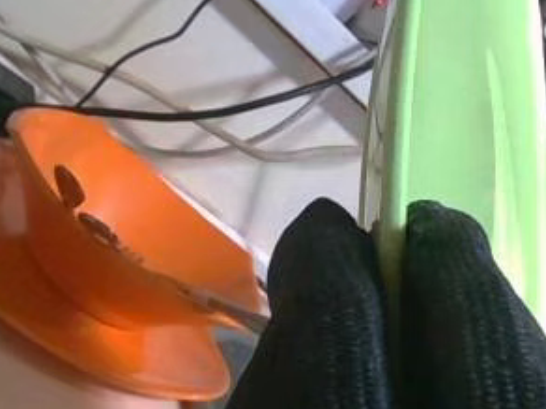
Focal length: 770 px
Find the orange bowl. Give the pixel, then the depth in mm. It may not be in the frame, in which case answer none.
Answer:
(100, 239), 368 millimetres
